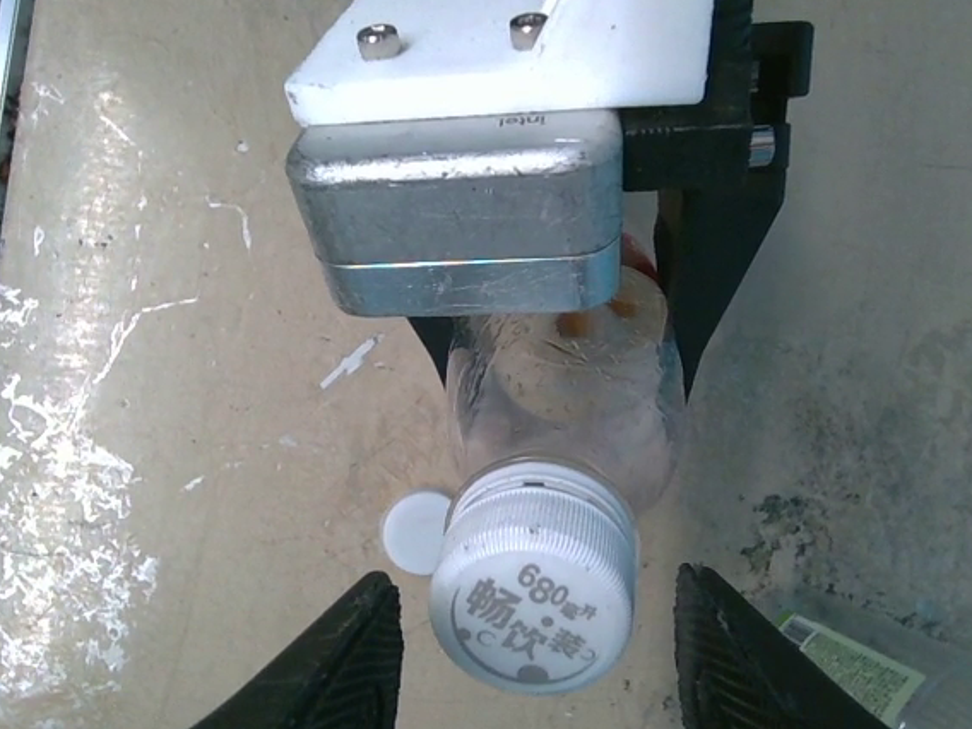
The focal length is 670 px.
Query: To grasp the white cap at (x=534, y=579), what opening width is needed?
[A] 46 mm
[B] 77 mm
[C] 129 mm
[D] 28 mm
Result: [D] 28 mm
